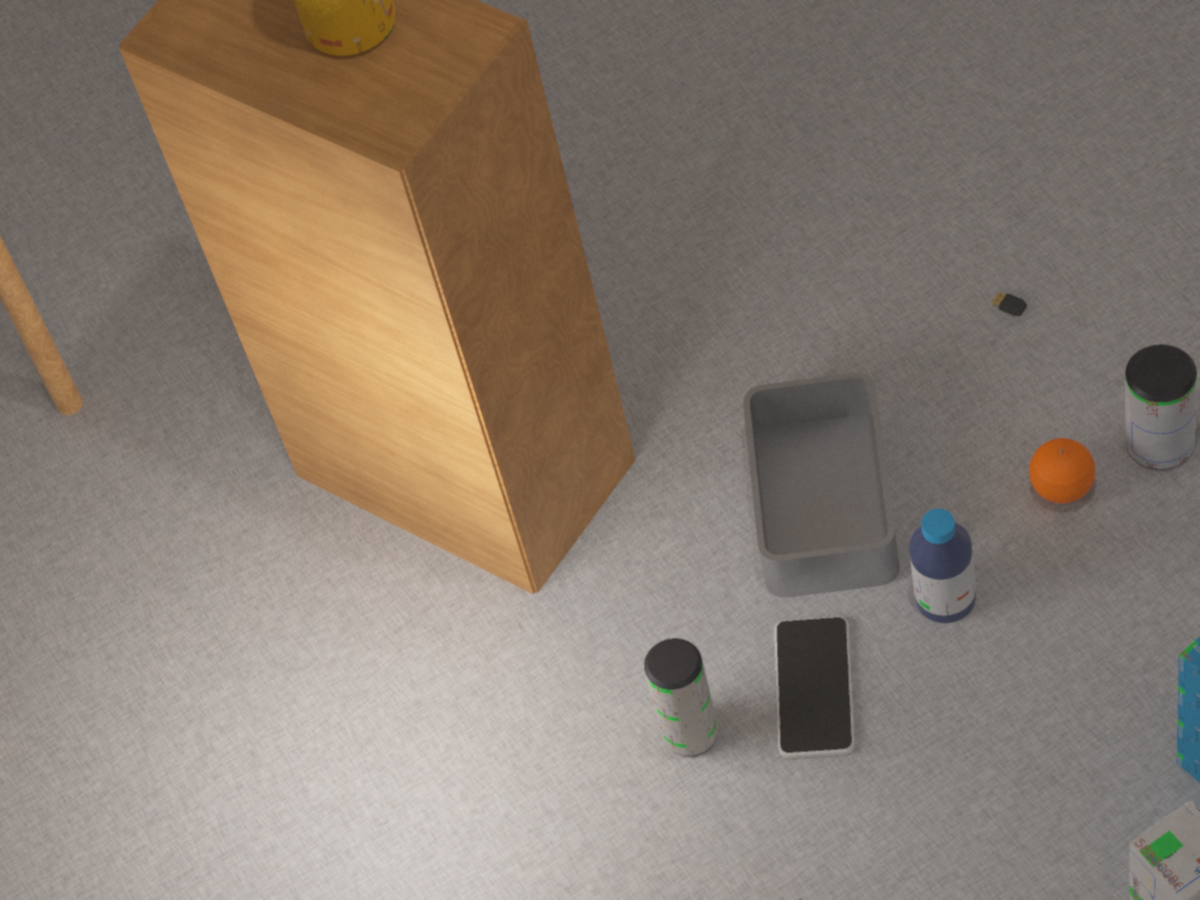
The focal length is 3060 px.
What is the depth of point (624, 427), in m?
2.979
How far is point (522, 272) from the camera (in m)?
2.669
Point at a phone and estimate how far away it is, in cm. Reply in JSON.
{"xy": [814, 687], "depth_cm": 285.1}
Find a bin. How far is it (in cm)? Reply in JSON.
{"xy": [820, 485], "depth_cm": 298.1}
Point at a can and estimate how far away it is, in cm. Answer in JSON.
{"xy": [681, 696], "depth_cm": 274.3}
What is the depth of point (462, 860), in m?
2.814
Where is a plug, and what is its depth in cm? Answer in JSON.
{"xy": [1010, 304], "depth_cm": 306.0}
